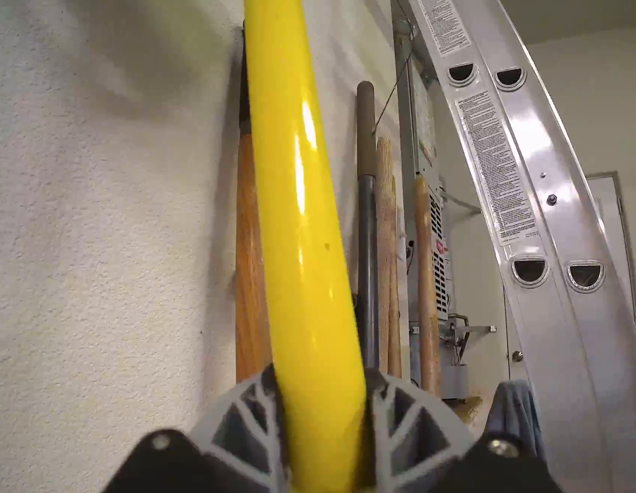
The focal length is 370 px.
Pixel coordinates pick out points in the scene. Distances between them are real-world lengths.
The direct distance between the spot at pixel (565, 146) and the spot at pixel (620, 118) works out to 2.84 metres.
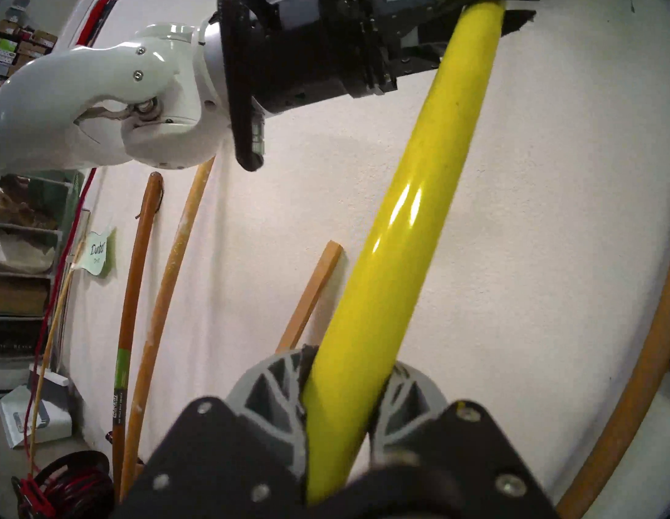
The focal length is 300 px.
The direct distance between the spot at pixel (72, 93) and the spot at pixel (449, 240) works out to 0.40 metres.
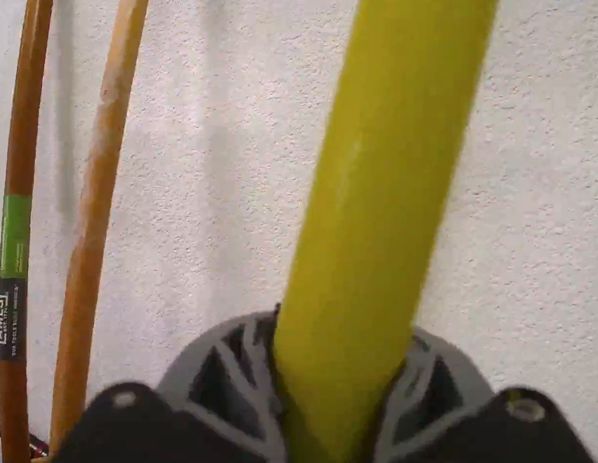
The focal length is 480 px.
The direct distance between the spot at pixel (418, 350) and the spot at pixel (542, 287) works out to 0.29 metres.
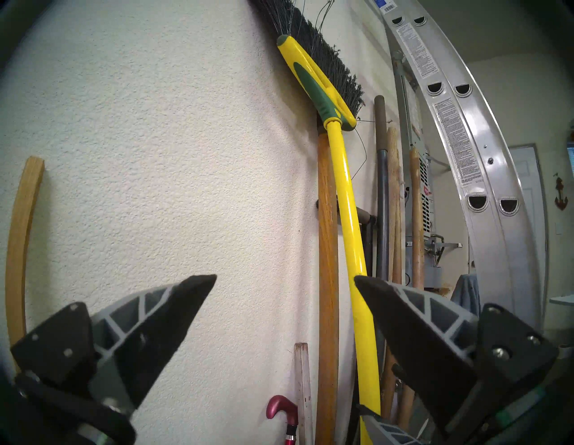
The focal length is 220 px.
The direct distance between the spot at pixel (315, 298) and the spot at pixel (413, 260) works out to 0.32 metres.
